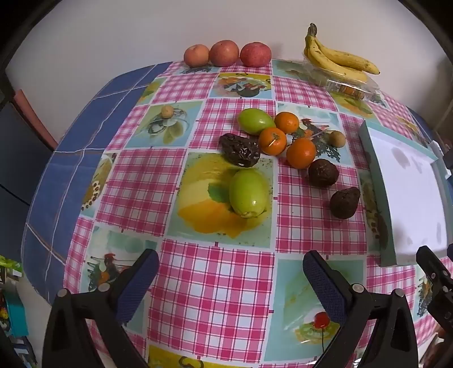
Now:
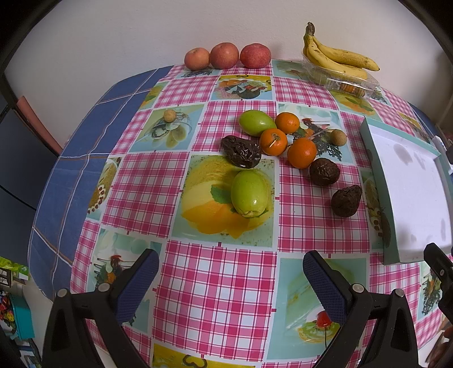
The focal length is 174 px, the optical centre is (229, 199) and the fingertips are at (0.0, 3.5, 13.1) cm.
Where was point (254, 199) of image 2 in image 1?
[253, 200]
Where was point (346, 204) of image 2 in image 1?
[344, 206]
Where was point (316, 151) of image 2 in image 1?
[315, 151]
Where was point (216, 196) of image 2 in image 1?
[213, 195]
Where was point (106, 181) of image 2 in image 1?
[100, 177]
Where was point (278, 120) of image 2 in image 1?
[277, 119]
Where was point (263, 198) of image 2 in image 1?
[262, 198]
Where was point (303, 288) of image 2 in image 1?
[301, 290]
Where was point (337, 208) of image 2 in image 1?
[335, 210]
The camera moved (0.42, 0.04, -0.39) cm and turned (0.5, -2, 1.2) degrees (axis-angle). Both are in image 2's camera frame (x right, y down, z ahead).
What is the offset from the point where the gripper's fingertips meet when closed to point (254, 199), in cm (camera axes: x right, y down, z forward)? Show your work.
In image 1: (253, 200)
Lens distortion: small
With the camera's turn undone = (253, 200) rotated by (-0.5, 2, -1.2) degrees = (259, 201)
Disparity in x = 259 − 254 = 5 px, too small to triangulate
Depth ≈ 16.6 cm
Right of the camera = (x − centre x) × depth / focal length = (254 − 229) × 16.6 / 174 = 2.4 cm
Down from the camera = (y − centre y) × depth / focal length = (199 − 199) × 16.6 / 174 = 0.0 cm
From the fingertips = (right, down, depth) − fingertips = (2.4, 0.0, 16.6) − (0.0, 3.5, 13.1) = (2.4, -3.5, 3.5) cm
If I closed now, would that point be between the fingertips? no
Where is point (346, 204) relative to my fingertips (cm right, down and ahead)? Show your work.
In image 1: (344, 206)
Lens distortion: too large to triangulate
Depth ≈ 16.0 cm
Right of the camera ≈ 12.8 cm
Down from the camera ≈ 0.6 cm
From the fingertips = (right, down, depth) − fingertips = (12.8, 0.6, 16.0) − (0.0, 3.5, 13.1) = (12.8, -2.9, 2.9) cm
If I closed now, would that point be between the fingertips? no
